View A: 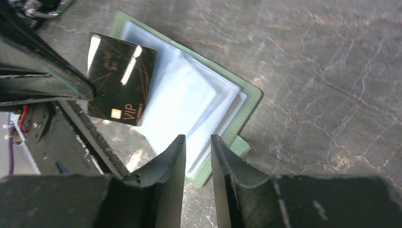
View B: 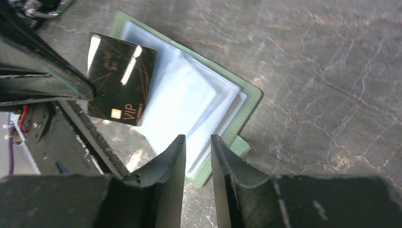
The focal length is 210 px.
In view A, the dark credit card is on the left.
